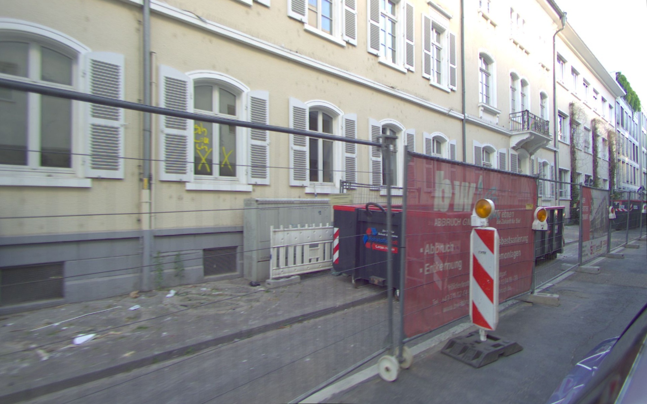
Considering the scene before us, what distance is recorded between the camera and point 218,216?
6.71m

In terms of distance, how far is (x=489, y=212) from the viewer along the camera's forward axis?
13.8 ft

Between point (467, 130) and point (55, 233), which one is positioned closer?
point (55, 233)

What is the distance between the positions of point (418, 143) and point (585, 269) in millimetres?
5728

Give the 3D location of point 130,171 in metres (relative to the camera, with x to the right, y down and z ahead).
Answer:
(-3.20, -0.44, 5.69)

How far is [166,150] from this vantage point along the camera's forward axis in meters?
6.00

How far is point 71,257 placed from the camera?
5.13m

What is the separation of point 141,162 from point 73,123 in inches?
43.1

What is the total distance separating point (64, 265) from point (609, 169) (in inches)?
1673

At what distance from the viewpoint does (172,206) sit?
6162mm

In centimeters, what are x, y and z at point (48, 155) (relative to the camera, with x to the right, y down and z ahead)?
(-421, -64, 520)

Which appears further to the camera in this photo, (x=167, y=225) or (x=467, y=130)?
(x=467, y=130)

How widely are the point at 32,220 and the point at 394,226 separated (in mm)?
5238

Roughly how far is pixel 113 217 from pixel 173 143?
62.2 inches

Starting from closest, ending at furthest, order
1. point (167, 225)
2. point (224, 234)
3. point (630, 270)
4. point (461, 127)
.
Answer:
point (167, 225) → point (224, 234) → point (630, 270) → point (461, 127)

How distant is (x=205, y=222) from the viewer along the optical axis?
21.5 ft

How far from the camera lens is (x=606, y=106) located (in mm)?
32083

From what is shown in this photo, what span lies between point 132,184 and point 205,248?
5.67ft

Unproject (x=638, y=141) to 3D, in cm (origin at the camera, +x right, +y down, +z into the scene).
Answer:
(4460, -766, 4677)

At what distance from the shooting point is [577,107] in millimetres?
24835

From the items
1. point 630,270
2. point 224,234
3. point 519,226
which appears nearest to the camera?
point 519,226

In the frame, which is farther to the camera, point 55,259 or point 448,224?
point 55,259

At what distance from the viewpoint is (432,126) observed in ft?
39.2
